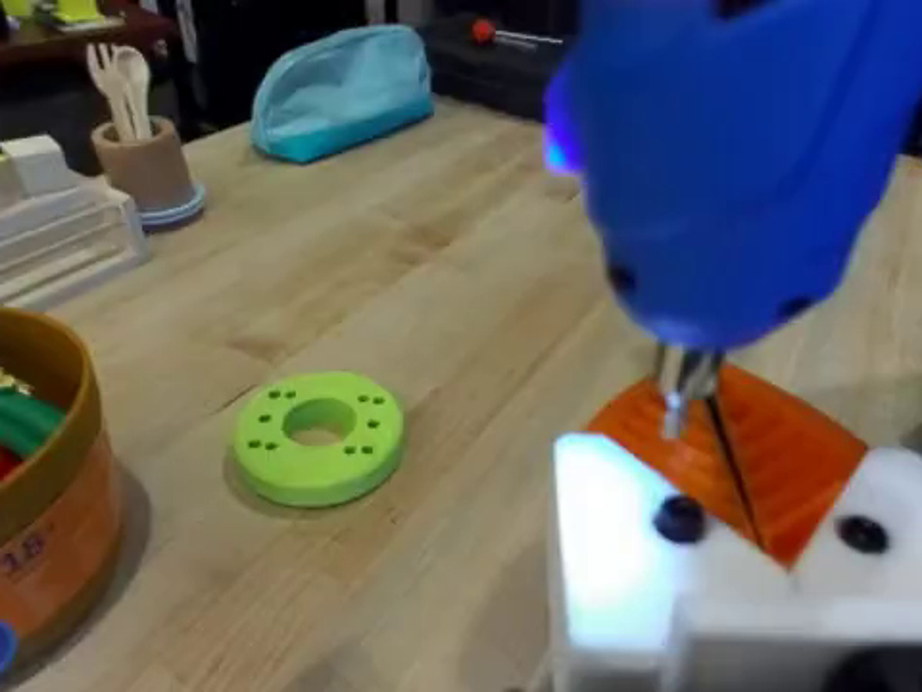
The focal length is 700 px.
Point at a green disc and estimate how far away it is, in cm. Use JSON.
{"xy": [306, 473], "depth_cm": 34.5}
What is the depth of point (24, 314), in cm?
29.7
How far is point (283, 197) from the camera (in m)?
0.614
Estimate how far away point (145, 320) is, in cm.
46.0
